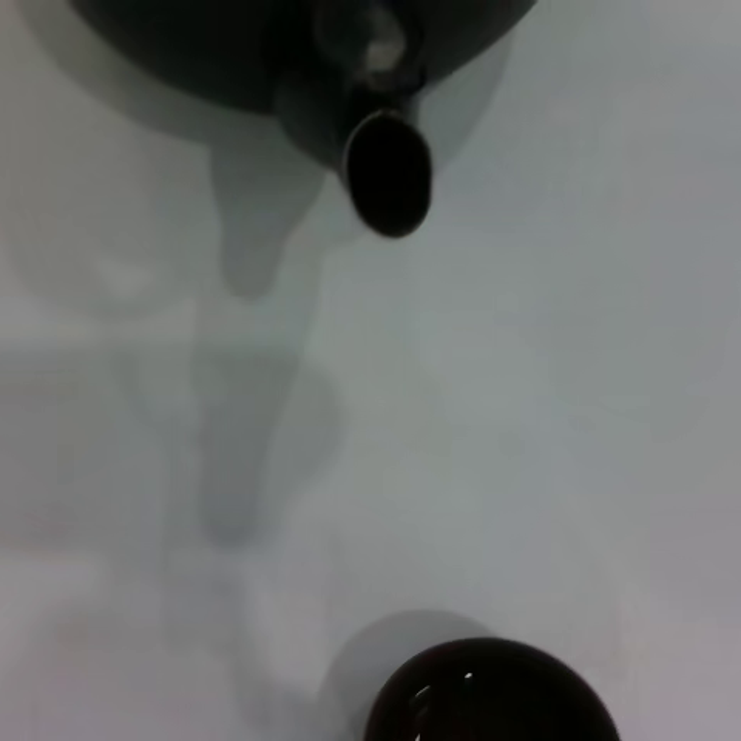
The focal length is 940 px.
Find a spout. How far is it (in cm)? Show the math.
Position in the image: (388, 162)
Edges: (385, 111), (385, 235)
Apparent size = 235 - 111 = 124 px
Actual size ~ 1.8 cm
Distance from the camera = focal length * actual size / apparent size = 940 * 1.8 / 124 = 13.6 cm
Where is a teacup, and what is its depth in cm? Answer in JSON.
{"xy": [487, 701], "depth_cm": 19.3}
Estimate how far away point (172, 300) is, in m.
0.220
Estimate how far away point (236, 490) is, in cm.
21.2
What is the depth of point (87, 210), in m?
0.225
